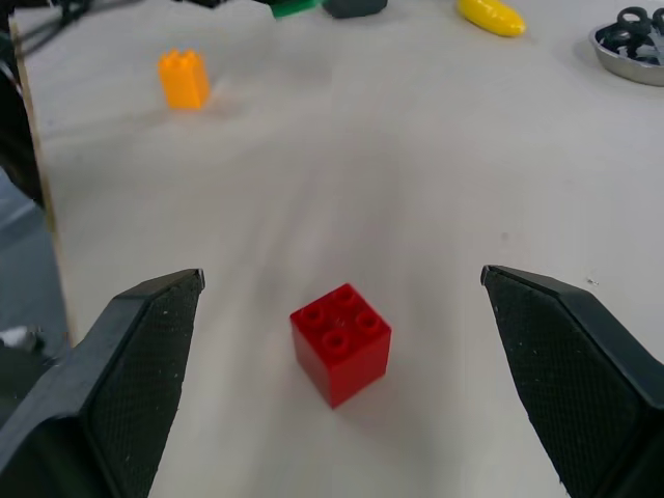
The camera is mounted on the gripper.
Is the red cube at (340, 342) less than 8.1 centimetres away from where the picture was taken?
nope
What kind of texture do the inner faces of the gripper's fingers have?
They have a fine, grid-like texture.
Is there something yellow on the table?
Yes, there is.
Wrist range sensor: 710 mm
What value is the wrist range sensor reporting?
The wrist range sensor is reporting 710 mm.
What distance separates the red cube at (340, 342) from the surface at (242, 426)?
5.9 centimetres
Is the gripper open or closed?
It's open.
